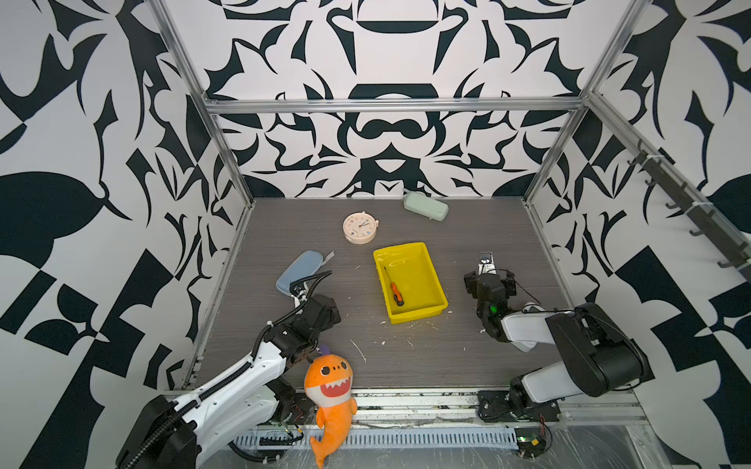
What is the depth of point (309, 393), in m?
0.711
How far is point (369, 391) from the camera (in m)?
0.787
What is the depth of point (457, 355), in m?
0.845
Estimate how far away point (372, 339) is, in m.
0.872
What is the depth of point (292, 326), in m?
0.652
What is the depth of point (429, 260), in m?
0.962
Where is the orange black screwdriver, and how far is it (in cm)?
(399, 299), 92.4 cm
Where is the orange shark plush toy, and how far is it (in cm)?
(328, 378), 72.2 cm
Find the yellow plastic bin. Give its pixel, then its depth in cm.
(411, 267), 100.4 cm
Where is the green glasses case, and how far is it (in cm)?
(438, 210), 116.4 cm
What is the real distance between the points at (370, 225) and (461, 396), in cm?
61.6
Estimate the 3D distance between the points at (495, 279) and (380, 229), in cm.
50.0
